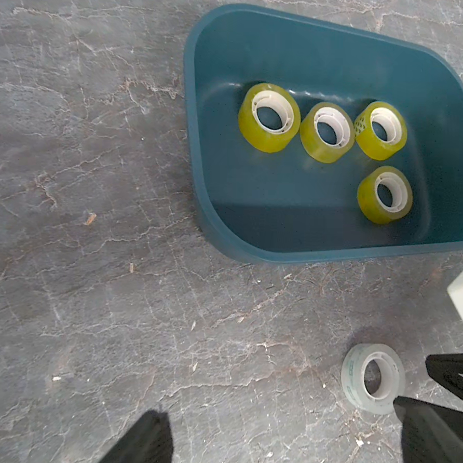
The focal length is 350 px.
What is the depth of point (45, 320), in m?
0.20
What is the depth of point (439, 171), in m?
0.34
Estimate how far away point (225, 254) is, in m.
0.24
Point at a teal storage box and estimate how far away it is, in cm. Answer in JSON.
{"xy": [278, 210], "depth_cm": 27.9}
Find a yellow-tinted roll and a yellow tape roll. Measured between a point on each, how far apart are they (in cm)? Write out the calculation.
Yellow-tinted roll: at (389, 177), depth ≈ 31.6 cm
Yellow tape roll: at (326, 112), depth ≈ 30.6 cm
Gap across the image ≈ 7.8 cm
Depth gap = 31.6 - 30.6 = 1.0 cm
Straight-line distance = √(gap across the image² + depth gap²) = √(7.8² + 1.0²) = 7.9 cm
